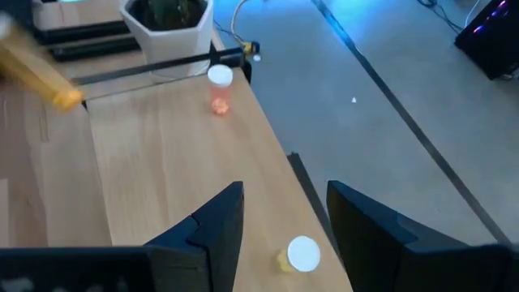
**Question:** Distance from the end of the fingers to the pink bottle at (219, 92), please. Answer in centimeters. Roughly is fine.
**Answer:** 21 centimeters.

